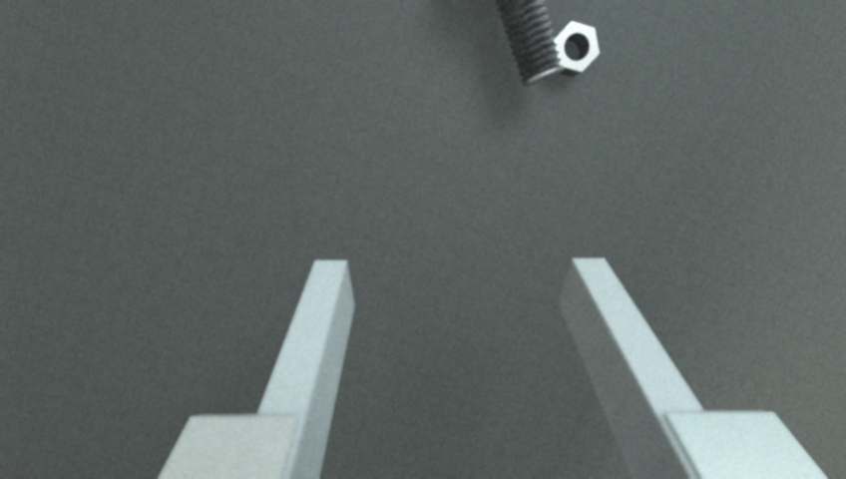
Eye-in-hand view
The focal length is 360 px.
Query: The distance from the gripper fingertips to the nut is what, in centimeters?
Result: 11.1
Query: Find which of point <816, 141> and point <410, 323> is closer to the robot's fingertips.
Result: point <410, 323>
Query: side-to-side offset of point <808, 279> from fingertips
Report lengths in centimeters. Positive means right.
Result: 17.1
